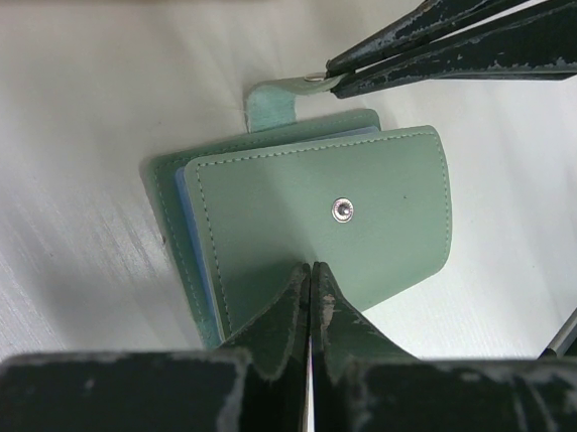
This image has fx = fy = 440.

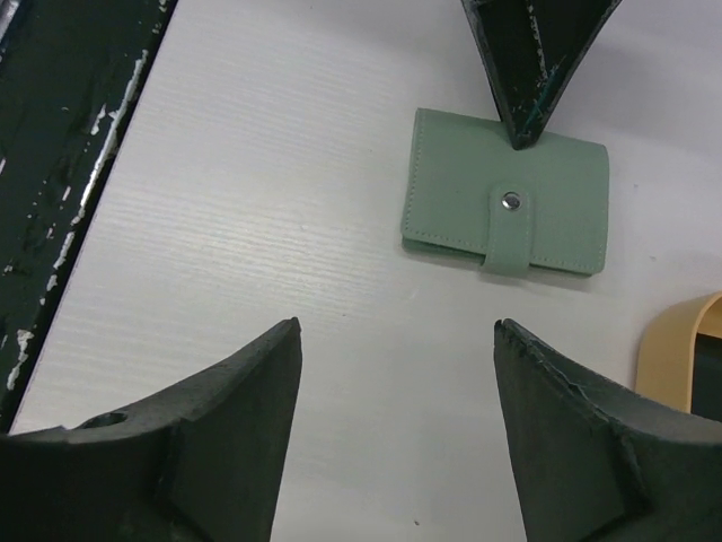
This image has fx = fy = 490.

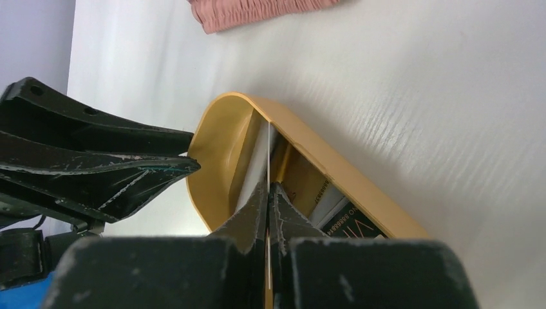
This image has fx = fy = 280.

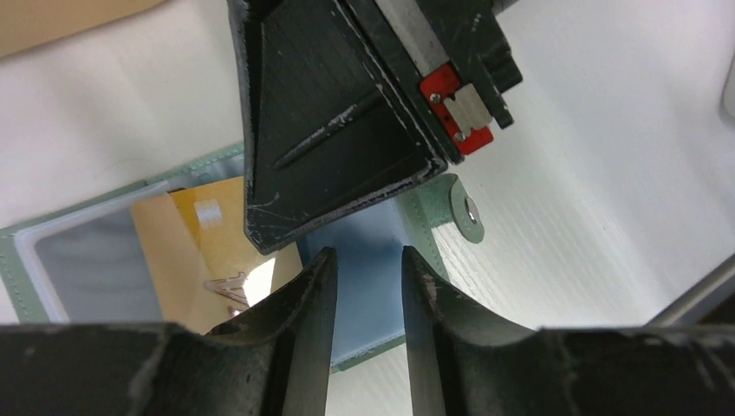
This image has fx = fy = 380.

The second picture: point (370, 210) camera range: 0.246 meters
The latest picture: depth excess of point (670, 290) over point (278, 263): 0.035 meters
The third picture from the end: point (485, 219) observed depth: 0.237 meters
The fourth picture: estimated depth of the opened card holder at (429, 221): 0.161 meters
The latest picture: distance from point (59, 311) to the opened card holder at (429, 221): 0.143 meters
